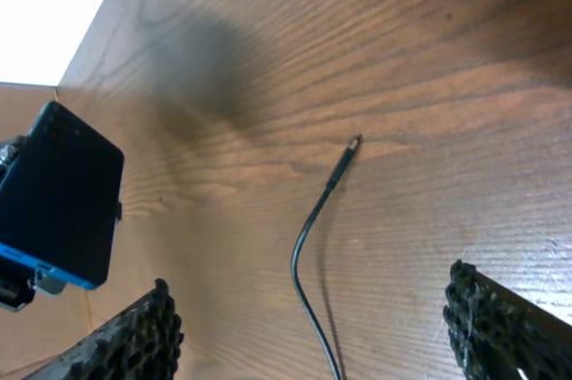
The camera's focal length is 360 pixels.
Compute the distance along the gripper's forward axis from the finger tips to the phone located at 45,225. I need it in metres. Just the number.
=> 0.106
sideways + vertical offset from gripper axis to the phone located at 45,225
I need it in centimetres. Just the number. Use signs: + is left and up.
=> [+15.1, -4.0]
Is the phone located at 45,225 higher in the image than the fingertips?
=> yes
